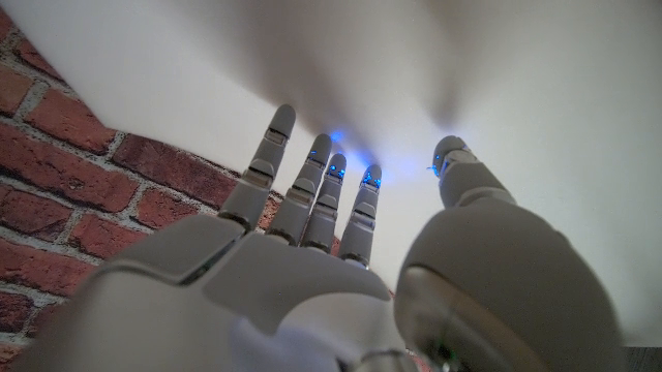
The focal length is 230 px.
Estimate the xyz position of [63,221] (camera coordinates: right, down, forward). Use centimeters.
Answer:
(-40.4, 3.8, 34.2)

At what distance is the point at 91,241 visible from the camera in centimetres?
35.7

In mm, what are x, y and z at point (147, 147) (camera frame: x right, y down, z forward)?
(-299, -69, 366)

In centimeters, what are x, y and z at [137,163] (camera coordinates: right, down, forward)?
(-31.4, -4.5, 36.4)

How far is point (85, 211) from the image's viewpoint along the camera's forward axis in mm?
349

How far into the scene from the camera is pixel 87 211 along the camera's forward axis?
0.350 meters

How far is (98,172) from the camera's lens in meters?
0.349

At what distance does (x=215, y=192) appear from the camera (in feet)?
1.334

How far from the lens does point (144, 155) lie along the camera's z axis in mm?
366

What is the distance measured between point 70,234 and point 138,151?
148mm

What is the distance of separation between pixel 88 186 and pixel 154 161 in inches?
3.62

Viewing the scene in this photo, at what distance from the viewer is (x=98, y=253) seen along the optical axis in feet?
1.189

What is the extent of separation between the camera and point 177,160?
381mm

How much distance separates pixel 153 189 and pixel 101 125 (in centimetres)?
10.7

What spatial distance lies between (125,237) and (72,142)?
0.145 m

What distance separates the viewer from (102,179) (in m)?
0.352
